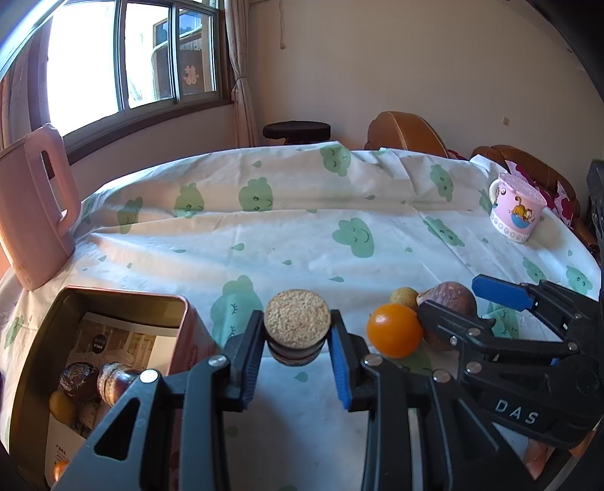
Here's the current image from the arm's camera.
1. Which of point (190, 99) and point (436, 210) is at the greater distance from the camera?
When point (190, 99) and point (436, 210) are compared by camera distance, the farther is point (190, 99).
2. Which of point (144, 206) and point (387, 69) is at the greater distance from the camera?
When point (144, 206) and point (387, 69) are compared by camera distance, the farther is point (387, 69).
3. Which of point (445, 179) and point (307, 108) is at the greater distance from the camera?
When point (445, 179) and point (307, 108) are compared by camera distance, the farther is point (307, 108).
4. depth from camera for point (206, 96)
Looking through the camera, point (206, 96) is about 152 cm away.
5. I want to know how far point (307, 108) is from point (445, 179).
The real-world distance between point (307, 108) and point (445, 179) is approximately 219 cm.
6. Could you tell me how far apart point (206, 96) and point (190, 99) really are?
The actual distance between point (206, 96) and point (190, 99) is close to 23 cm.
